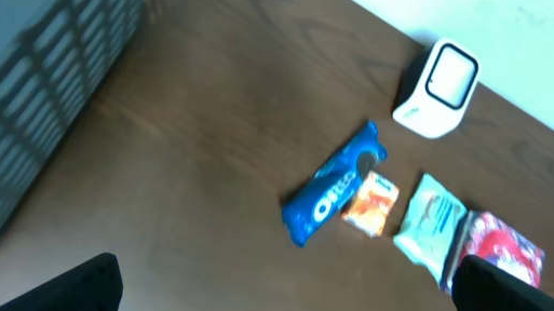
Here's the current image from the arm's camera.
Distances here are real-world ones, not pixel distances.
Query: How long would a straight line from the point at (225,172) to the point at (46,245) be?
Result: 7.7 inches
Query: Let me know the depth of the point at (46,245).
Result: 13.8 inches
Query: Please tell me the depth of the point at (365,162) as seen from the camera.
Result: 18.2 inches
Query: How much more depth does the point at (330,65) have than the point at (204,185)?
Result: 4.1 inches
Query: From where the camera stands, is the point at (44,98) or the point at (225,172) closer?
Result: the point at (44,98)
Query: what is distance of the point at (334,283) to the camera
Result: 17.5 inches
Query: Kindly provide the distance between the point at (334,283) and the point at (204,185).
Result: 8.0 inches
